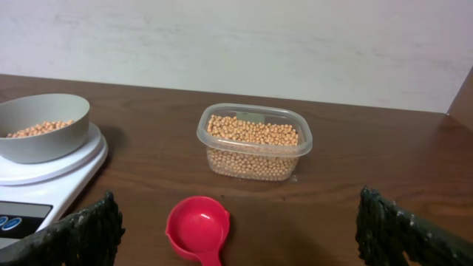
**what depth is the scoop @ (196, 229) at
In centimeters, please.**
26.1cm

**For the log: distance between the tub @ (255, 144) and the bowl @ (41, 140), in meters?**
0.244m

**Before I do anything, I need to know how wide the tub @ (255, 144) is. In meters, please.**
0.150m

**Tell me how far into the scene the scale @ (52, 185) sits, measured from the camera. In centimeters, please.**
28.5cm

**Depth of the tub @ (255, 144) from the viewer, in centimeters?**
30.2cm

